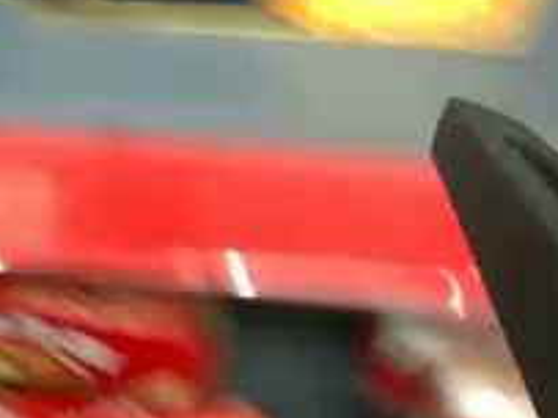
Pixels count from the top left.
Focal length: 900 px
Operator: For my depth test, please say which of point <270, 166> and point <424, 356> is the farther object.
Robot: Point <424, 356>.
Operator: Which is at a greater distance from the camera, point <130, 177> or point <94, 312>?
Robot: Point <94, 312>.
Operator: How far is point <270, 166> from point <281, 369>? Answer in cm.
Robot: 45.3 centimeters.
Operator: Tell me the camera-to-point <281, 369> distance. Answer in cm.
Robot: 72.6 centimeters.
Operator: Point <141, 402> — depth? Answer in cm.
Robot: 57.6 centimeters.
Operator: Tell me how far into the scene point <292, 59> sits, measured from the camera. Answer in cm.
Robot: 32.1 centimeters.
